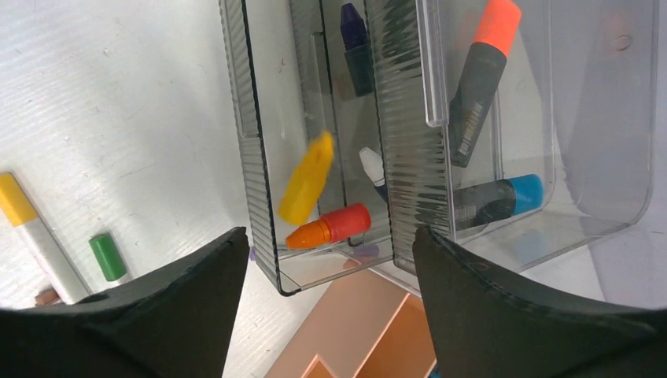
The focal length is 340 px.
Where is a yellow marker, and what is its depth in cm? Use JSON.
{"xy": [309, 175], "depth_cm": 21.2}
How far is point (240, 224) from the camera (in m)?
0.27
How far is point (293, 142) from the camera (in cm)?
28.9
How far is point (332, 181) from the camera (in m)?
0.25
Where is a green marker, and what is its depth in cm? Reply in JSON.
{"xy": [109, 260], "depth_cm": 22.6}
